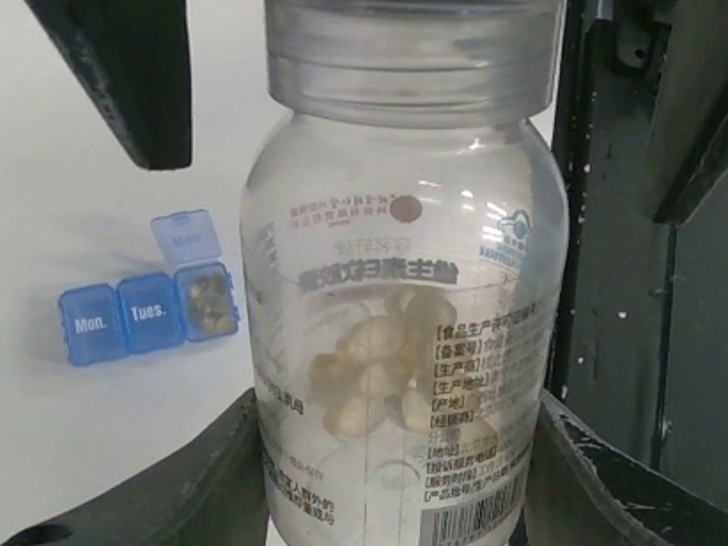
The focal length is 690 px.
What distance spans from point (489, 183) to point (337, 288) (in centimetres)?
2.5

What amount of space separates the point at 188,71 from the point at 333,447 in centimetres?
6.8

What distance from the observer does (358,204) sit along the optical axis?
0.093 meters

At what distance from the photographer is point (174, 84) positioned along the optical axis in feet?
0.384

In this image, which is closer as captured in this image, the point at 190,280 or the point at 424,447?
the point at 424,447

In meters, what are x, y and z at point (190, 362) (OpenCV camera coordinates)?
(-0.093, 0.049, 0.377)

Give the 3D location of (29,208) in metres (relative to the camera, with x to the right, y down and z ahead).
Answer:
(-0.179, -0.034, 0.387)

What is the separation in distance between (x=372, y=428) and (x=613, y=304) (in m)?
0.327

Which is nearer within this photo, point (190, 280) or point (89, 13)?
point (89, 13)

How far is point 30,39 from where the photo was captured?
1.328 ft

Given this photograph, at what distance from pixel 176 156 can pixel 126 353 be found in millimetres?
260

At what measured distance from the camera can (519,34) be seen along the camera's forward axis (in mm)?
86

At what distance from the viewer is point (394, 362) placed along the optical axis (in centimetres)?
9.9

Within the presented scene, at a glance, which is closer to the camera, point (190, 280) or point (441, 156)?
point (441, 156)

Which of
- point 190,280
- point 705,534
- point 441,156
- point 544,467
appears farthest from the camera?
point 190,280

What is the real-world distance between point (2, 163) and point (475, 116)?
36.9 cm

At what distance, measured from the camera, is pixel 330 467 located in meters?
0.111

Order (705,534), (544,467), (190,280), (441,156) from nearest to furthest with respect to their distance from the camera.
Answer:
(705,534), (441,156), (544,467), (190,280)

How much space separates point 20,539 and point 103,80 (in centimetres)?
6.2

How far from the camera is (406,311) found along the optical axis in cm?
9.6

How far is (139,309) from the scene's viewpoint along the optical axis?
359 mm

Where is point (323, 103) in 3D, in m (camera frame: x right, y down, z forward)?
(-0.005, -0.021, 0.089)

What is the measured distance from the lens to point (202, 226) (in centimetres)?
34.4
